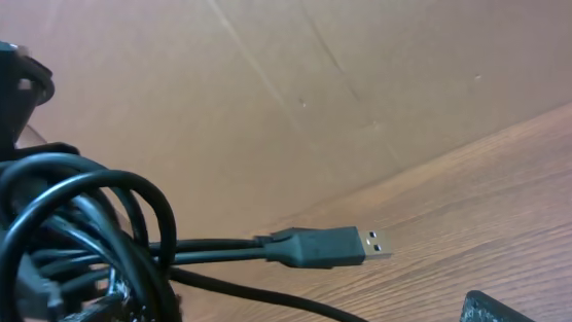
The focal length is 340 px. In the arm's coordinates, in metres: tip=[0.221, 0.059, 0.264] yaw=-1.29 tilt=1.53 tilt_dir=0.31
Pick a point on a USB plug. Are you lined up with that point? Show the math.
USB plug: pixel (331, 247)
Spot straight below the gripper: below the picture
Gap right in the picture ≈ 0.007 m
Gap up in the picture ≈ 0.026 m
Picture right, in the arm's axes = (cos(yaw), sin(yaw)) = (cos(-1.29), sin(-1.29)) = (0.277, -0.961)
Picture up, in the arm's axes = (-sin(yaw), cos(yaw)) = (0.961, 0.277)
Move = gap right × picture right + gap up × picture up = 0.007 × (0.277, -0.961) + 0.026 × (0.961, 0.277) = (0.027, 0.000) m
Target = tip + move = (0.221, 0.059) + (0.027, 0.000) = (0.248, 0.059) m
Distance to move = √(0.027² + 0.000²) = 0.027 m
Lined up (within 0.02 m)? 0.027 ≥ 0.02, so no
